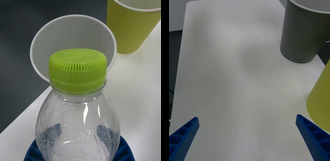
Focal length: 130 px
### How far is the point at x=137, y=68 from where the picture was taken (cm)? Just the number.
54.3

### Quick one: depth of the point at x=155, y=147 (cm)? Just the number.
42.2

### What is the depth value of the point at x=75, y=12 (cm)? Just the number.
170.2

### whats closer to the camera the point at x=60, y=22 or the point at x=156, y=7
point at x=60, y=22

